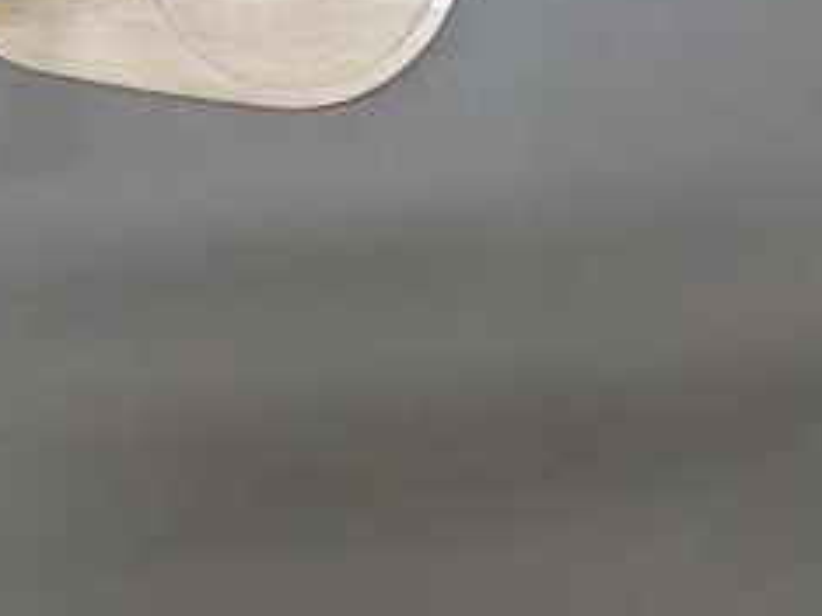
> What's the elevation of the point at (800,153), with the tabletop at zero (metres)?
0.00 metres
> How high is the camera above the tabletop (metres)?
0.56 metres
